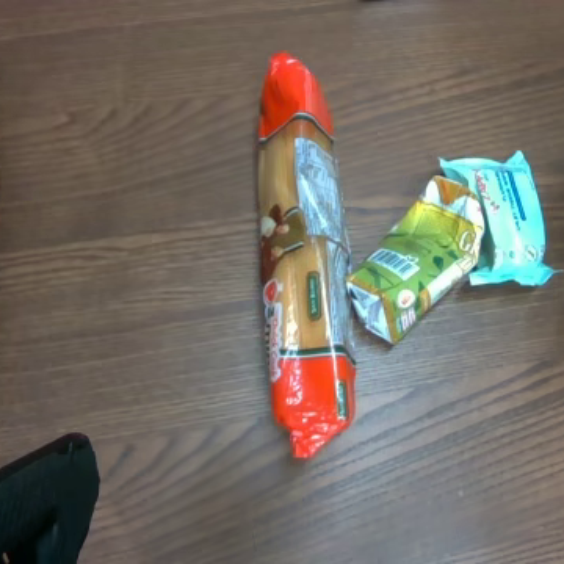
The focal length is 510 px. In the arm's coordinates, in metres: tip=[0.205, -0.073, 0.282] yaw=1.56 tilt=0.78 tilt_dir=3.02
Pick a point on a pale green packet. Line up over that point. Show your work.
Pale green packet: pixel (500, 180)
Going straight down, the gripper lands at: (311, 452)
Offset right in the picture: about 0.145 m
Offset up in the picture: about 0.209 m
Picture right, in the arm's axes = (cos(yaw), sin(yaw)) = (cos(1.56), sin(1.56)) = (0.011, 1.000)
Picture up, in the arm's axes = (-sin(yaw), cos(yaw)) = (-1.000, 0.011)
Move = offset right * picture right + offset up * picture up = 0.145 * (0.011, 1.000) + 0.209 * (-1.000, 0.011) = (-0.207, 0.147) m
Goal = tip + move = (0.205, -0.073) + (-0.207, 0.147) = (-0.002, 0.074) m
Distance to move = sqrt((-0.207)^2 + 0.147^2) = 0.254 m
Lined up already (within 0.02 m)? 0.254 >= 0.02, so no
